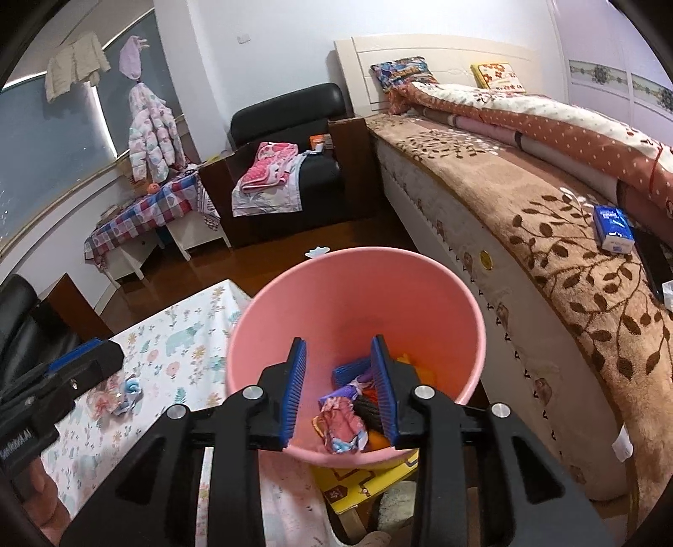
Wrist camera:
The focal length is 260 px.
Operator: Tell me how far into the scene the pink bin located at x=470, y=303 sits, measured from the camera. I need it in centimetres. Spell it out.
Robot: twenty centimetres
Operator: Work out how far the spot at x=388, y=162 is from the spot at x=549, y=173. I need it in centimetres. Spell it out.
Robot: seventy-three centimetres
Operator: does the spot at x=255, y=214 sit further than 54 centimetres away from the lens
Yes or no?
Robot: yes
